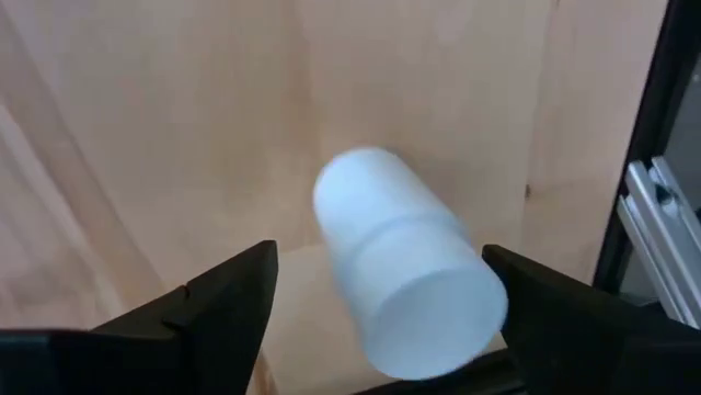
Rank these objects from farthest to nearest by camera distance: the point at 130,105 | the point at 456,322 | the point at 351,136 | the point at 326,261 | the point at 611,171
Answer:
the point at 611,171, the point at 326,261, the point at 351,136, the point at 130,105, the point at 456,322

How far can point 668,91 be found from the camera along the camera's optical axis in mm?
158

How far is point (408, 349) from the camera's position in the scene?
85 millimetres

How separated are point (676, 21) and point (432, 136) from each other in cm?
11.1

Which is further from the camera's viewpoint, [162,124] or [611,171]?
[611,171]

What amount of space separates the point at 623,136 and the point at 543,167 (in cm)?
4.6

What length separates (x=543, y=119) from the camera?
0.161 m

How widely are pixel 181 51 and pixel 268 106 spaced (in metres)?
0.032

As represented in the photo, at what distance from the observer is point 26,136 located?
4.46 inches

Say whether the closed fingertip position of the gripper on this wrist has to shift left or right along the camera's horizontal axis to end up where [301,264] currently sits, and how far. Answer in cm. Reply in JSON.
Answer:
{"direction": "left", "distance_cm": 3.3}

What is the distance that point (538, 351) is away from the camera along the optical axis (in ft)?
0.264

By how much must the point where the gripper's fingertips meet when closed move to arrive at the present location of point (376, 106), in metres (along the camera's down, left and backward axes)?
(-0.055, 0.001, -0.029)

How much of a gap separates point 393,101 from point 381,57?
1.7 cm

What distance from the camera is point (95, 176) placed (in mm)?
123

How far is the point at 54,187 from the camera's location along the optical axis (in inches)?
4.79

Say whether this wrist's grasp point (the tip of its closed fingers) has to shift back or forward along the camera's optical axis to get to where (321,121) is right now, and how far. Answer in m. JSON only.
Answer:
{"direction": "forward", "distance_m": 0.027}

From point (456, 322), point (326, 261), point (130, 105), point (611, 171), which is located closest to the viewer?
point (456, 322)

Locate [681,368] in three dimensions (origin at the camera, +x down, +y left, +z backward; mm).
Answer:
(24, -46, -50)

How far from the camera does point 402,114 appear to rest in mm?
143

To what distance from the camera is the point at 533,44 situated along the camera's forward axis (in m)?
0.144

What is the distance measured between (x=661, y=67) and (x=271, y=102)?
0.169m

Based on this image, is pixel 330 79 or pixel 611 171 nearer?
pixel 330 79

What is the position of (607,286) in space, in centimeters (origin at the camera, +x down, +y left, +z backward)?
(5.3, -15.5, -21.4)

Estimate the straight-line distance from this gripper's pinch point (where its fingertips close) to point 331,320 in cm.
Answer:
8.6

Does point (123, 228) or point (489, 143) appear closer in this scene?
point (123, 228)

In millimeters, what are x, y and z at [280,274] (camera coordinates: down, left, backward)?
(34, 33, -162)

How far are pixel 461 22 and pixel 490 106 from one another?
3.7cm
